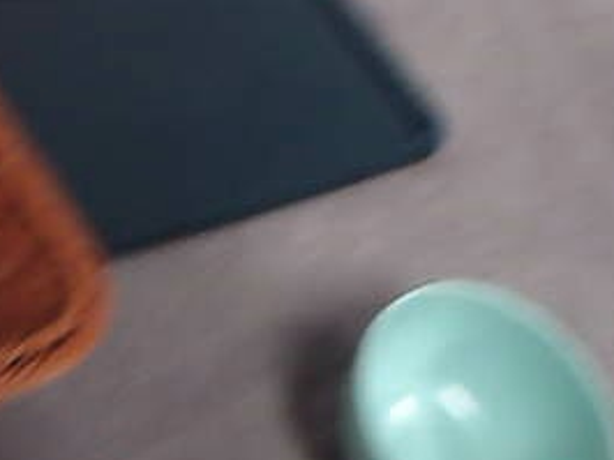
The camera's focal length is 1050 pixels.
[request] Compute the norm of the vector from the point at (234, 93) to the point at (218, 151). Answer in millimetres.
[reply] about 42 mm
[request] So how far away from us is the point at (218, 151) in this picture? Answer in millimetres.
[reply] about 505 mm
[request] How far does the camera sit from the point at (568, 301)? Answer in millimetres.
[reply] about 553 mm
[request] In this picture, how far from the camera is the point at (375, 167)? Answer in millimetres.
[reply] about 542 mm
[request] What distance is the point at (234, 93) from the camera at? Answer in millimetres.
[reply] about 533 mm
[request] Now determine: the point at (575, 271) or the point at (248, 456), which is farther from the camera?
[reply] the point at (575, 271)
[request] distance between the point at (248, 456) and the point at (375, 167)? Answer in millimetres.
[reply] about 182 mm
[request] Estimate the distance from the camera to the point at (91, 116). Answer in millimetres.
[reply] about 484 mm
